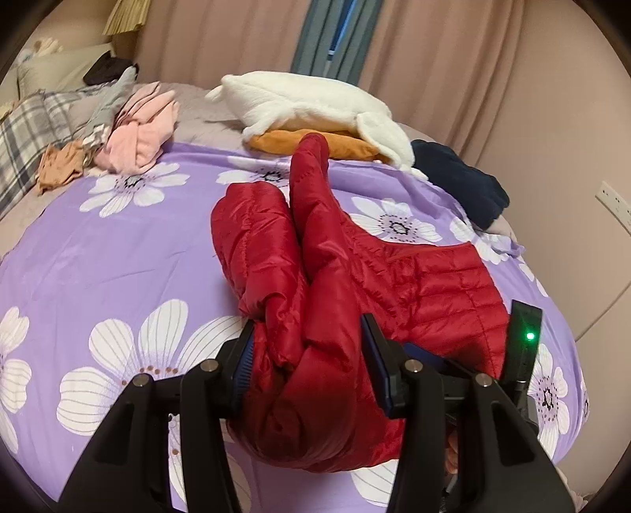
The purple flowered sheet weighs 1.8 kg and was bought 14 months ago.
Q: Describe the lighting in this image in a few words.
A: Soft, even indoor lighting
Q: The spot at pixel (202, 288) and the spot at pixel (486, 99): which is further from the camera? Answer in JSON.
A: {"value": "spot at pixel (486, 99)"}
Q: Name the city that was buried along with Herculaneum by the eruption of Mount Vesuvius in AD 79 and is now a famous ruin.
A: The city was Pompeii.
Q: Find the distance between the white fleece seen at (311, 103) and the camera. Use mm. Answer in JSON.
A: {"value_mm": 443}
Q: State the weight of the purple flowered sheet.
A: The purple flowered sheet weighs 1.8 kg.
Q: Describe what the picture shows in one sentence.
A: A black two-armed gripper holds a bunched-up red puffer jacket over a bed with a purple flowered sheet, with other clothes piled toward the back.
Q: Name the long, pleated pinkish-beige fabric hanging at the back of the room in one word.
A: Curtain
Q: If I'm looking through this camera, how far away is the pink garment seen at (142, 130)? Use mm. Answer in JSON.
A: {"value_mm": 372}
